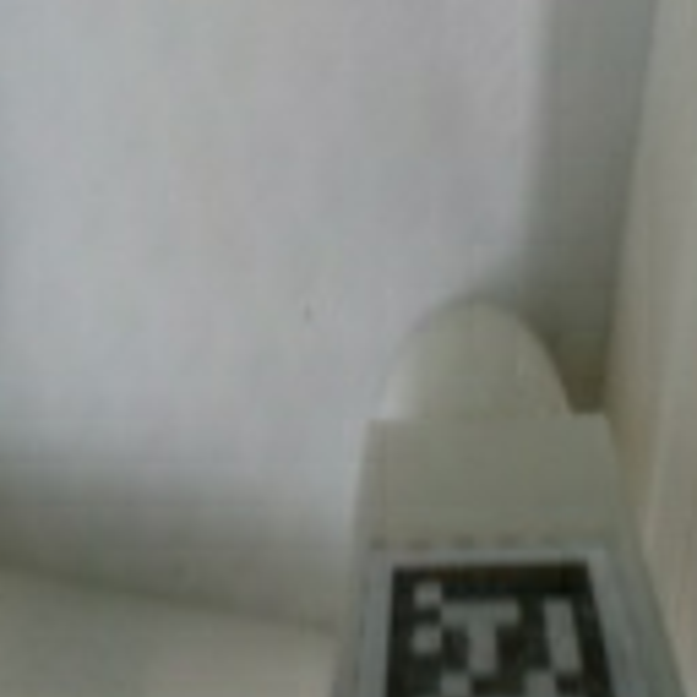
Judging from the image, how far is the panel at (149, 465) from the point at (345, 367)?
1.3in

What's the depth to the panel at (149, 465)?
5.5in

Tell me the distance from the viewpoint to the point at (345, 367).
5.3in

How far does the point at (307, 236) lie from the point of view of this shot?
5.2in

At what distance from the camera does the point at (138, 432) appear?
5.5in

